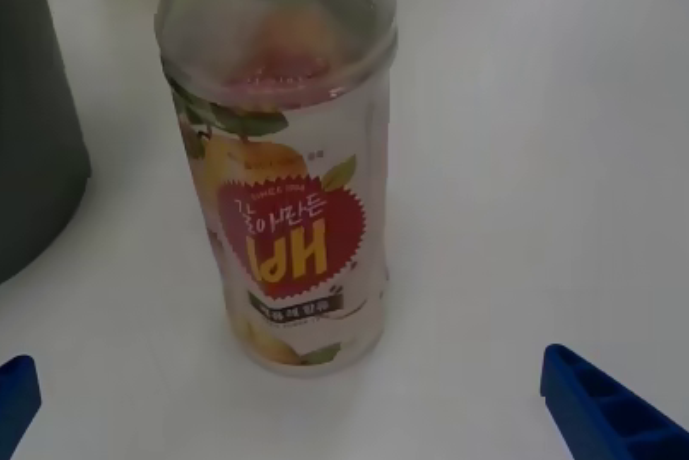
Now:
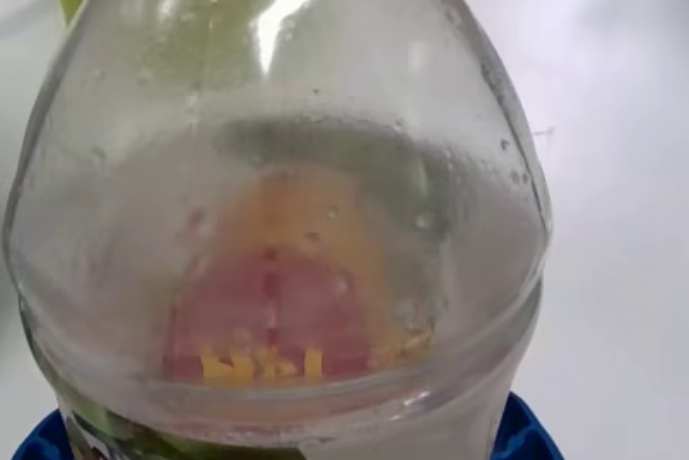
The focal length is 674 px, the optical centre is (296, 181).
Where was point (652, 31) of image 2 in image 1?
out of view
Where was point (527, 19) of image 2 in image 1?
out of view
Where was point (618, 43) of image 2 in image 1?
out of view
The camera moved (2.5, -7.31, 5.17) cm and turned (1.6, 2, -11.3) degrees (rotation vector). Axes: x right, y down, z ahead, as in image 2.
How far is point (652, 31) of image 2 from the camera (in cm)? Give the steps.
Match in image 1: out of view, so can't triangulate
Depth ≈ 52.2 cm
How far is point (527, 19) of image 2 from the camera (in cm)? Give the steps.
Match in image 1: out of view, so can't triangulate
Depth ≈ 51.9 cm
